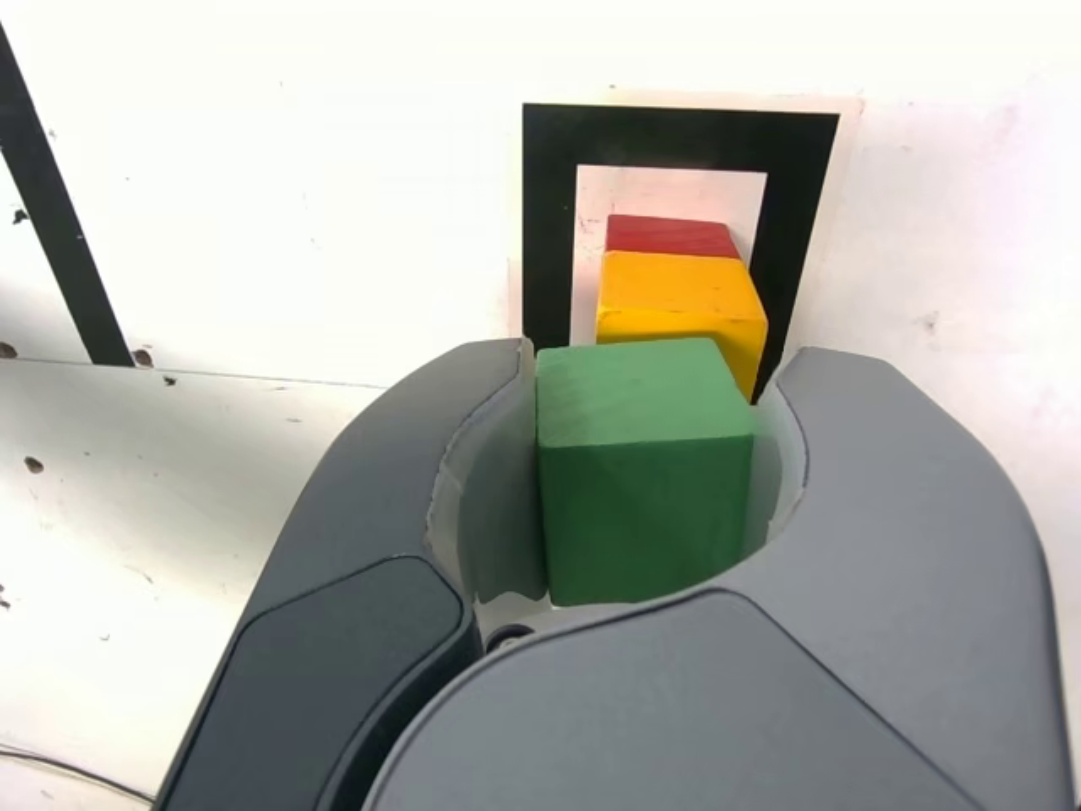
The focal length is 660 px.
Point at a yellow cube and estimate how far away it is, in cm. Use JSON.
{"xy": [654, 294], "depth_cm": 16.3}
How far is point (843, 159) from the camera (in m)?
0.21
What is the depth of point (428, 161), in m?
0.22
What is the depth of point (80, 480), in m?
0.33
